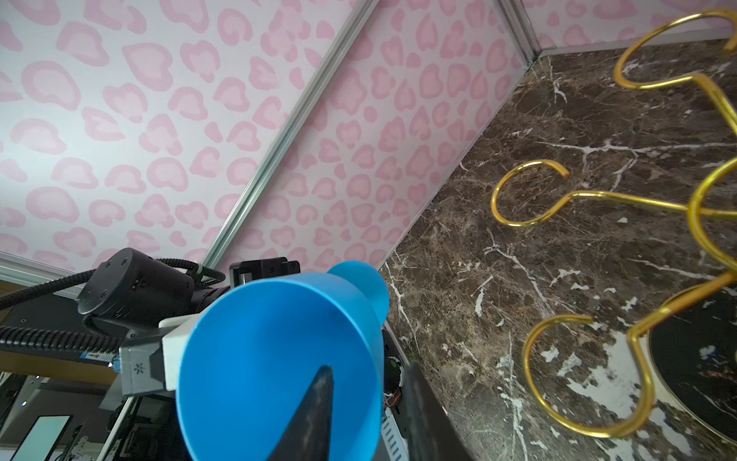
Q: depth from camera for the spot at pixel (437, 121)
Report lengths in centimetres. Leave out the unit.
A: 69.4
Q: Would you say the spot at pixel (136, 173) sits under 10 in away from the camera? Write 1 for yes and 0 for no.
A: 0
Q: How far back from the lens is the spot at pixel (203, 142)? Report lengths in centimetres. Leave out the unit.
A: 54.1
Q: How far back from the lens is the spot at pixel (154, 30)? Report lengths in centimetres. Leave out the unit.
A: 45.0
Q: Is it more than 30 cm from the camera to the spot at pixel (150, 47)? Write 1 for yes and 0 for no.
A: 1
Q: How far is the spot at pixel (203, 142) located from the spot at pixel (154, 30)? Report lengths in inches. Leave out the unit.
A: 7.1
